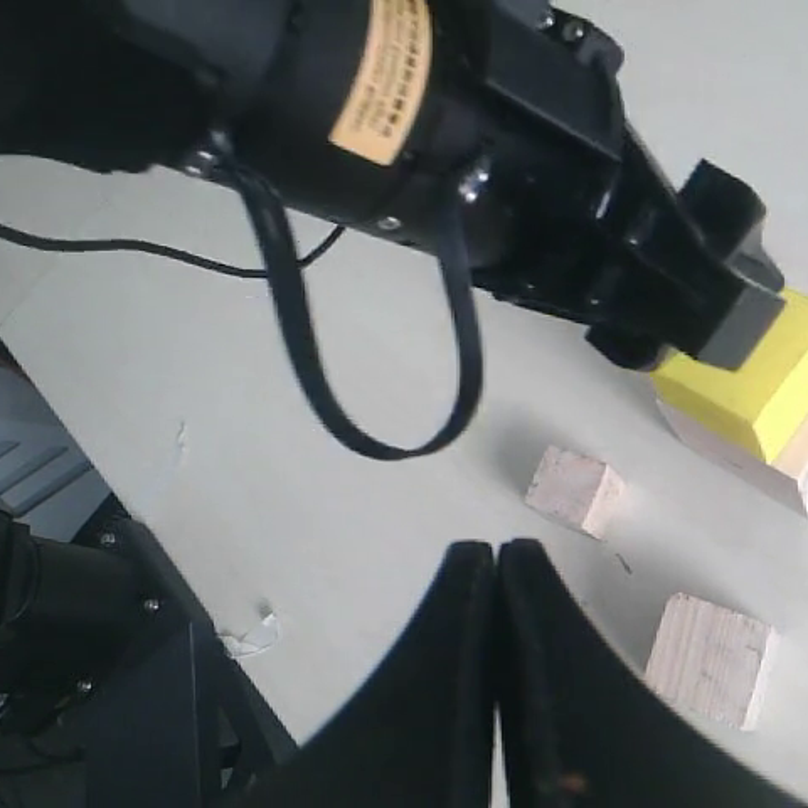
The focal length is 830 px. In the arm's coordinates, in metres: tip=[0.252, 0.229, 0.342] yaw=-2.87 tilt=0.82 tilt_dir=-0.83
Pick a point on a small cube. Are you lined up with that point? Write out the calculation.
Small cube: at (711, 660)
Where the gripper would land, going straight down: (769, 662)
Error right in the image ≈ -0.026 m
Error up in the image ≈ 0.000 m
Image right, in the arm's axes = (cos(yaw), sin(yaw)) = (cos(-2.87), sin(-2.87)) = (-0.963, -0.268)
Image up, in the arm's axes = (-sin(yaw), cos(yaw)) = (0.268, -0.963)
Move = error right · image right + error up · image up = -0.026 · (-0.963, -0.268) + 0.000 · (0.268, -0.963) = (0.025, 0.007) m
New position = tip + move = (0.252, 0.229) + (0.025, 0.007) = (0.277, 0.236) m
Length of the move = √(0.025² + 0.007²) = 0.026 m
Lined up (within 0.02 m)? 0.026 ≥ 0.02, so no
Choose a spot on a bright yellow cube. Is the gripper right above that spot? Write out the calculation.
Bright yellow cube: at (754, 404)
Where the gripper would land, going straight down: (769, 662)
Error right in the image ≈ 0.016 m
Error up in the image ≈ 0.097 m
Image right, in the arm's axes = (cos(yaw), sin(yaw)) = (cos(-2.87), sin(-2.87)) = (-0.963, -0.268)
Image up, in the arm's axes = (-sin(yaw), cos(yaw)) = (0.268, -0.963)
Move = error right · image right + error up · image up = 0.016 · (-0.963, -0.268) + 0.097 · (0.268, -0.963) = (0.011, -0.098) m
New position = tip + move = (0.252, 0.229) + (0.011, -0.098) = (0.263, 0.131) m
Length of the move = √(0.011² + (-0.098)²) = 0.099 m
Lined up (within 0.02 m)? 0.099 ≥ 0.02, so no
